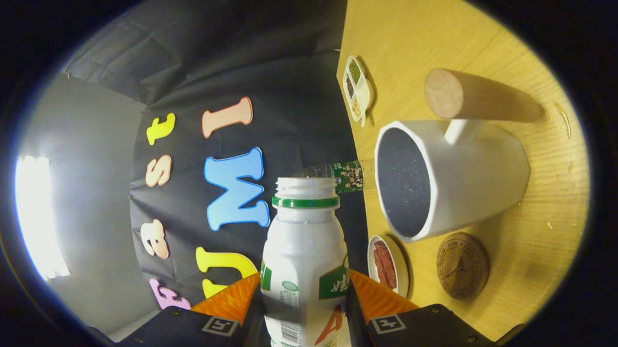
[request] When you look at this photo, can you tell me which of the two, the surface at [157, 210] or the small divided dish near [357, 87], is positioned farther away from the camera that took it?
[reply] The more distant is the surface at [157, 210].
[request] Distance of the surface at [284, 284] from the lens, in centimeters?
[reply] Somewhere near 8.7cm.
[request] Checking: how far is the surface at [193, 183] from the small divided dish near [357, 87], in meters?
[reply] Approximately 0.797m.
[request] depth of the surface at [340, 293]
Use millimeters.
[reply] Estimated at 92mm.
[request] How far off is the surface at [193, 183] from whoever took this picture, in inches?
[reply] About 31.2in.
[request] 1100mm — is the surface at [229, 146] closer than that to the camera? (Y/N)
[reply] Y
